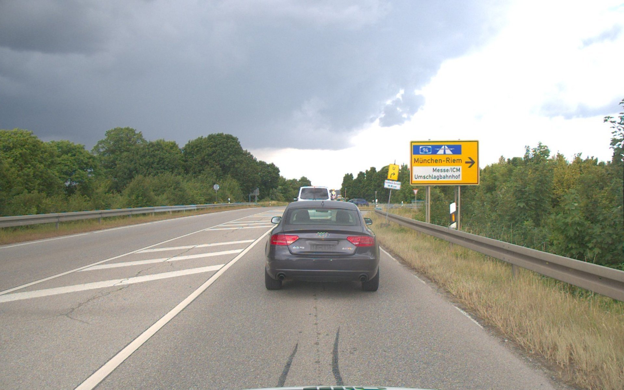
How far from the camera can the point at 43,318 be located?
250 inches

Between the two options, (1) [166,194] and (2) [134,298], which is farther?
(1) [166,194]

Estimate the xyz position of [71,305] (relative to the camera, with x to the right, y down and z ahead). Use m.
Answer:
(-3.33, 1.48, 7.12)

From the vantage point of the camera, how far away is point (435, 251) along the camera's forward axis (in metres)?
12.1

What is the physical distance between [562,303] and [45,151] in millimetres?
65601

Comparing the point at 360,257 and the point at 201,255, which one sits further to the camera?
the point at 201,255

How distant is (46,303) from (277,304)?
3171mm

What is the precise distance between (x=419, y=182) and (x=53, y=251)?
1161 cm

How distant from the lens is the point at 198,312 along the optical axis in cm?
688

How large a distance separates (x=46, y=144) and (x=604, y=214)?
75.8m

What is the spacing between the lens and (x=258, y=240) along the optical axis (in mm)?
17674

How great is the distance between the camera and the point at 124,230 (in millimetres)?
21775

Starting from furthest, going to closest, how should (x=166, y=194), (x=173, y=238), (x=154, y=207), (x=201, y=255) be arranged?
(x=166, y=194), (x=154, y=207), (x=173, y=238), (x=201, y=255)

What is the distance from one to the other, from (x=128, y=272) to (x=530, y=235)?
28.4 ft

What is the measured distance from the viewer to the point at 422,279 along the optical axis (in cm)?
965

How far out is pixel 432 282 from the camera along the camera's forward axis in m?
9.22

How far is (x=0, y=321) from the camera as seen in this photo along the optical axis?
6207 millimetres

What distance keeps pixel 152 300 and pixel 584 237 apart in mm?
7756

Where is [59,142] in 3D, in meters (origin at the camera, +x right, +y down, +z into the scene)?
(-36.93, -6.67, 75.15)

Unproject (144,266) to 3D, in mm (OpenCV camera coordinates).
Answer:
(-3622, 1482, 11004)

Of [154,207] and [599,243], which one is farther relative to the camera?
[154,207]

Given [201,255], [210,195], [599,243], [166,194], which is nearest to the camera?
[599,243]

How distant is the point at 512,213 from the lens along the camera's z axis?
1345cm
